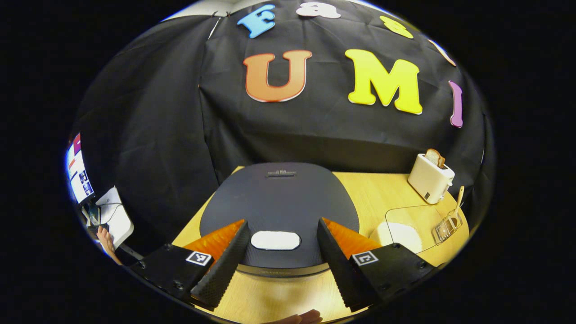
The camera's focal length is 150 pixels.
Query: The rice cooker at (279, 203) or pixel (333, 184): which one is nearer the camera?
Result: The rice cooker at (279, 203).
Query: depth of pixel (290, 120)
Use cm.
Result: 53.3 centimeters.
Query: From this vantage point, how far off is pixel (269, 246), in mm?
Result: 112 millimeters.
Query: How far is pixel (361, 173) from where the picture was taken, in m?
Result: 0.589 meters.
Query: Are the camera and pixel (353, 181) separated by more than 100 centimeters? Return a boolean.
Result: False
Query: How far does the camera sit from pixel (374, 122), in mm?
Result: 448 millimeters.
